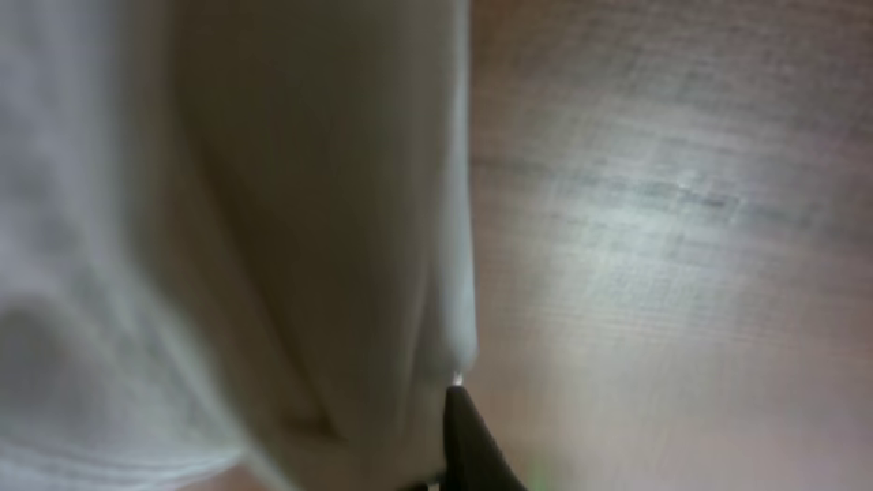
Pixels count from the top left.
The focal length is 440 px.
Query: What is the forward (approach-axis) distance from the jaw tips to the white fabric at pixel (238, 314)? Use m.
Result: 0.010
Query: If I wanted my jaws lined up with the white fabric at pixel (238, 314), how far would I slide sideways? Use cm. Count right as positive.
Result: -4.3
